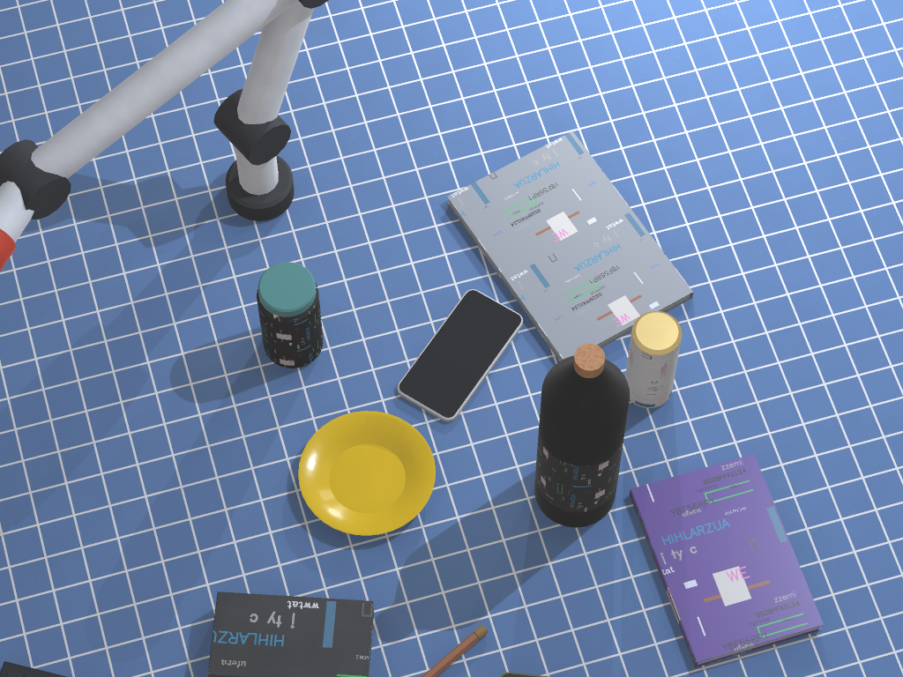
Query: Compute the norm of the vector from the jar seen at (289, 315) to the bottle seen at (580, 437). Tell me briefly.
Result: Close to 0.37 m.
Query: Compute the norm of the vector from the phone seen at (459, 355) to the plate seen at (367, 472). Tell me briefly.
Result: Close to 0.17 m.
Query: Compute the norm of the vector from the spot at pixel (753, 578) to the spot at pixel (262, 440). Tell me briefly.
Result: Close to 0.55 m.
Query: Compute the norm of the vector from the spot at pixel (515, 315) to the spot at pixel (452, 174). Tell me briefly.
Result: Close to 0.20 m.
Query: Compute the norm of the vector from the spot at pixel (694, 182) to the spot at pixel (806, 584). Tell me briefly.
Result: Close to 0.51 m.
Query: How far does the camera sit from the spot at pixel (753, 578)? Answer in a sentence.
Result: It's 2.62 m away.
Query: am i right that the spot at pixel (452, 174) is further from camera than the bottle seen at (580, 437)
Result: yes
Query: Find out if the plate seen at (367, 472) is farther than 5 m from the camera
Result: no
